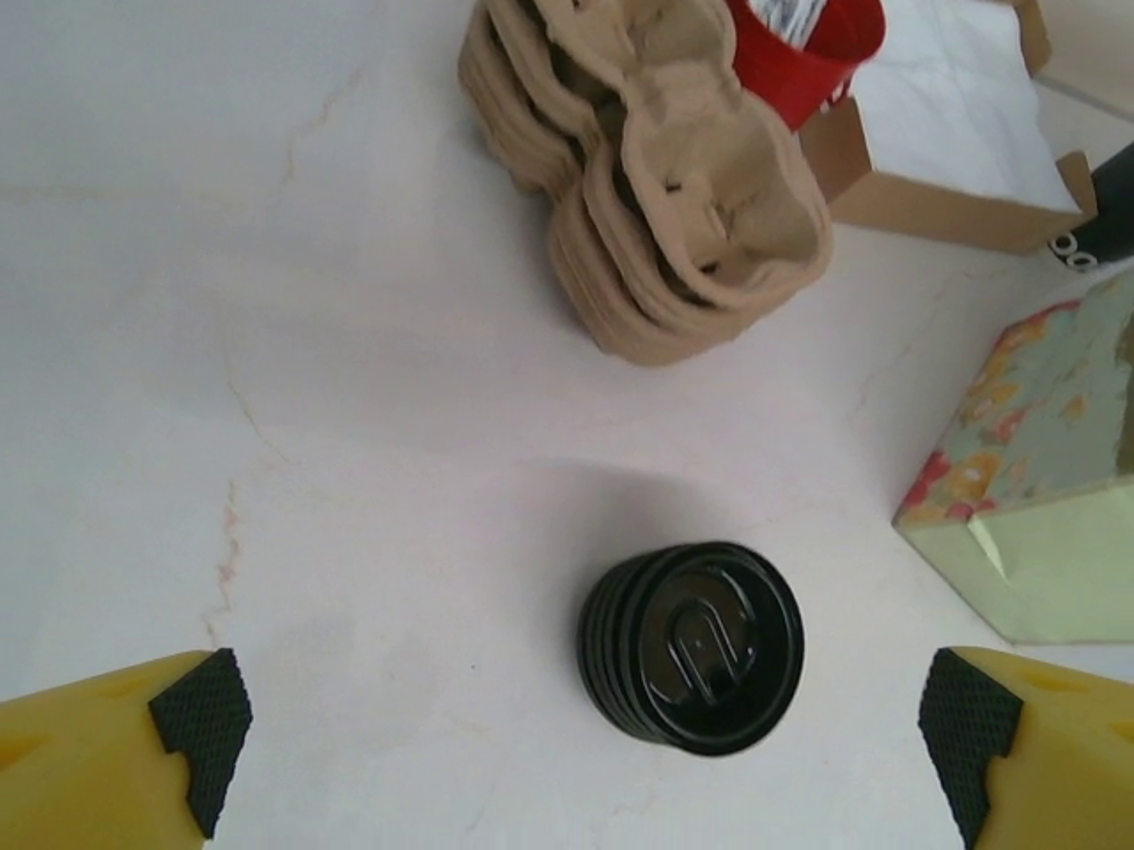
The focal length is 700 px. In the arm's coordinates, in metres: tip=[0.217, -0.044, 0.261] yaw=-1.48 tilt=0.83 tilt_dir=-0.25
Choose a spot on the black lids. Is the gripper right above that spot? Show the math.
Black lids: pixel (695, 647)
Going straight down, the gripper lands at: (390, 665)
Offset right in the image: about 0.132 m
Offset up in the image: about 0.007 m
Image right, in the arm's axes = (cos(yaw), sin(yaw)) = (cos(-1.48), sin(-1.48)) = (0.091, -0.996)
Image up, in the arm's axes = (-sin(yaw), cos(yaw)) = (0.996, 0.091)
Move = offset right * image right + offset up * image up = 0.132 * (0.091, -0.996) + 0.007 * (0.996, 0.091) = (0.019, -0.131) m
Target = tip + move = (0.217, -0.044) + (0.019, -0.131) = (0.236, -0.175) m
Length of the move = sqrt(0.019^2 + (-0.131)^2) = 0.132 m
Lined up (within 0.02 m)? 0.132 >= 0.02, so no
